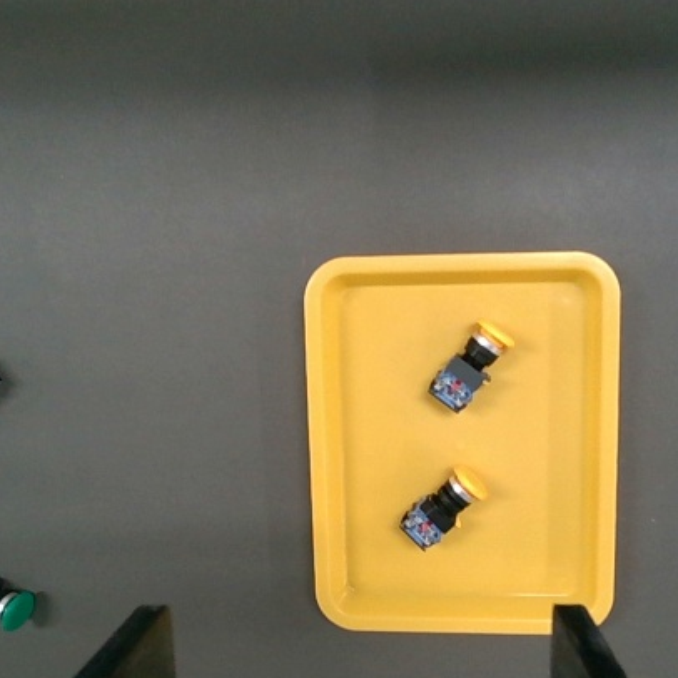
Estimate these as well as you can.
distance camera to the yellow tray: 0.576 metres.
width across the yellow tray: 0.261 metres.
